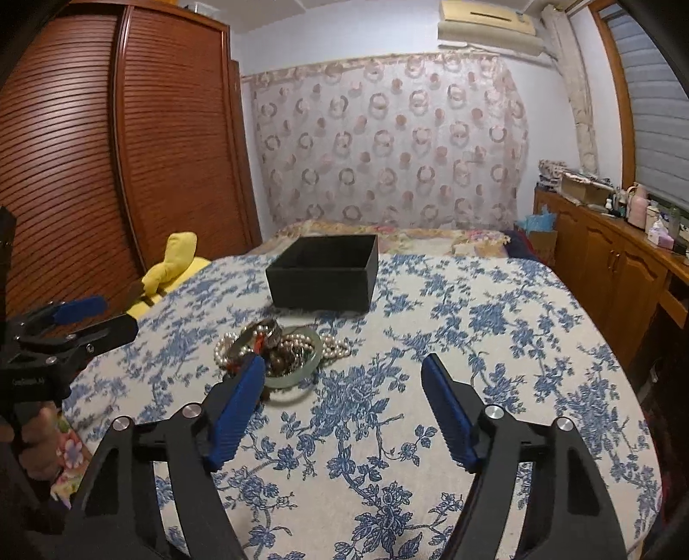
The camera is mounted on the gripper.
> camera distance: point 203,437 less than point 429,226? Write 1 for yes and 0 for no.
1
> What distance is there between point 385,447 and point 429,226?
distance from point 385,447 to point 429,226 is roughly 218 centimetres
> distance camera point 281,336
From the viewpoint of this photo, point 281,336 is 25 centimetres away.
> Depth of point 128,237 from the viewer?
The range from the camera to point 128,237 is 72 centimetres.
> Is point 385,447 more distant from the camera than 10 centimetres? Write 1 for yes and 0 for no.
1
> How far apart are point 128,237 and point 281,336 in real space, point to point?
The direct distance between point 128,237 and point 281,336 works out to 90 centimetres.
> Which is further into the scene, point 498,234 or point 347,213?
Of the two, point 498,234 and point 347,213, the farther is point 347,213.
